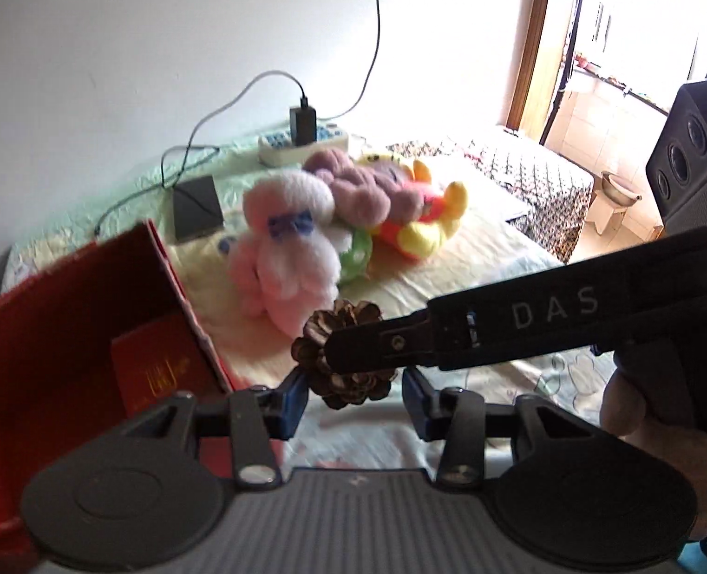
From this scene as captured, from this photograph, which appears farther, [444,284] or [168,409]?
[444,284]

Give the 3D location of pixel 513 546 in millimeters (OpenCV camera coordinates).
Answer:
(25, 41, 39)

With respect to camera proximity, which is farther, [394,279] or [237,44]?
[237,44]

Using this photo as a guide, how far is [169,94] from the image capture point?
0.54m

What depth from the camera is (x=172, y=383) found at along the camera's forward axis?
8.86 inches

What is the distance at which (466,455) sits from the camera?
6.7cm

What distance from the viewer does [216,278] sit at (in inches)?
14.80

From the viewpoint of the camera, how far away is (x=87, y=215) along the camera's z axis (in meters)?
0.47

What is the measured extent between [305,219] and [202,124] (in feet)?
1.68

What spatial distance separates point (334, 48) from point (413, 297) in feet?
2.13

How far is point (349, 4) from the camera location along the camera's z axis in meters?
0.60

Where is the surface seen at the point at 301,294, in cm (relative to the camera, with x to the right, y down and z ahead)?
(-4.4, 0.6, 29.8)

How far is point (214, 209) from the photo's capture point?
471 mm

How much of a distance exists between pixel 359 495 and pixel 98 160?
0.72 metres

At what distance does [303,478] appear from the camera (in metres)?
0.06

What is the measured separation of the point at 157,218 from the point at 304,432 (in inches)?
15.91

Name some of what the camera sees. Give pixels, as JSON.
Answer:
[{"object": "red cardboard box", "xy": [94, 314]}]

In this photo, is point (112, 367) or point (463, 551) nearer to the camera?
point (463, 551)
